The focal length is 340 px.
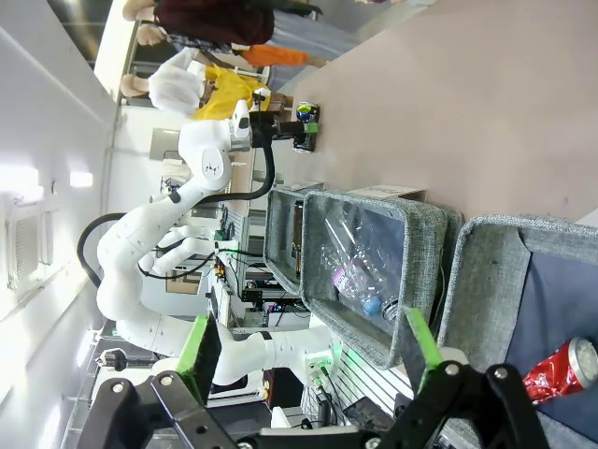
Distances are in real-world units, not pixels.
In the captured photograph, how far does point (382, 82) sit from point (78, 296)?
4.416m

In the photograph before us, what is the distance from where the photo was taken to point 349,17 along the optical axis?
2.301 meters

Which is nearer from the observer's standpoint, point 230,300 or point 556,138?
point 556,138

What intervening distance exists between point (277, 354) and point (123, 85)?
2.190 metres

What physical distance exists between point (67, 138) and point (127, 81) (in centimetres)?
160.4

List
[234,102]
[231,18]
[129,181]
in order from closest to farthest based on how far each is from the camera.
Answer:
[231,18], [234,102], [129,181]

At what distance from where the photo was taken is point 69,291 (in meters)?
3.316

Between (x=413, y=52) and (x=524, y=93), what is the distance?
0.247m

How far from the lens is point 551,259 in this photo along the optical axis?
27.4cm

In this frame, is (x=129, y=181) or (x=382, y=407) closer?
(x=382, y=407)

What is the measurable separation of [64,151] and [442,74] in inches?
148.89

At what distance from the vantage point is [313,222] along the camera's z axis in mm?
634

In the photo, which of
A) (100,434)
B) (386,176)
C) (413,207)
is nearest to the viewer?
(100,434)

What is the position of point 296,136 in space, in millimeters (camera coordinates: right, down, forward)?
(-8, -239, 839)

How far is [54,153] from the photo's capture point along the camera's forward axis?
8.883 feet

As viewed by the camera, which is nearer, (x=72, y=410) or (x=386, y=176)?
(x=386, y=176)

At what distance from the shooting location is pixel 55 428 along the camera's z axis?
232.0cm

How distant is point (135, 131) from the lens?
5.301 meters

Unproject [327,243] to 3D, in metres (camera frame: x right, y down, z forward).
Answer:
(0.054, 0.025, 0.659)

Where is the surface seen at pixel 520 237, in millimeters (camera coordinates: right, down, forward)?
(232, 7, 305)

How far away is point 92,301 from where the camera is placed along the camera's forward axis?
424.7 centimetres

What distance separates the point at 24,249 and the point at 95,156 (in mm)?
2400

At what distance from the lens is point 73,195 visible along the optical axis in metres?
3.409
